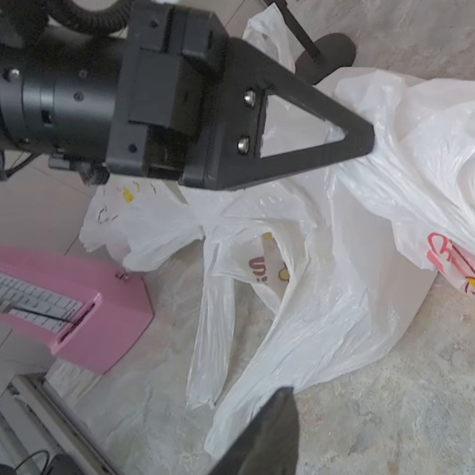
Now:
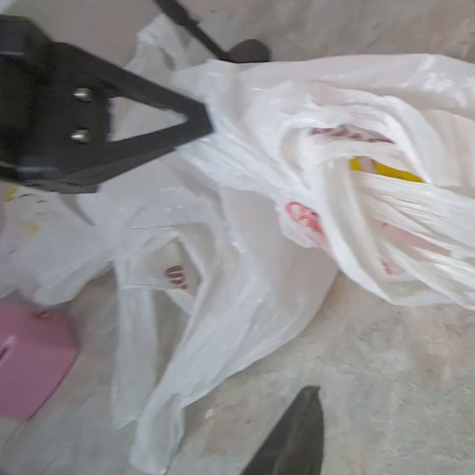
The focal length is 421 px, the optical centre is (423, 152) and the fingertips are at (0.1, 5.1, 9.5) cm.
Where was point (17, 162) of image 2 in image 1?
[180, 168]
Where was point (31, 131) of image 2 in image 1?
[197, 134]
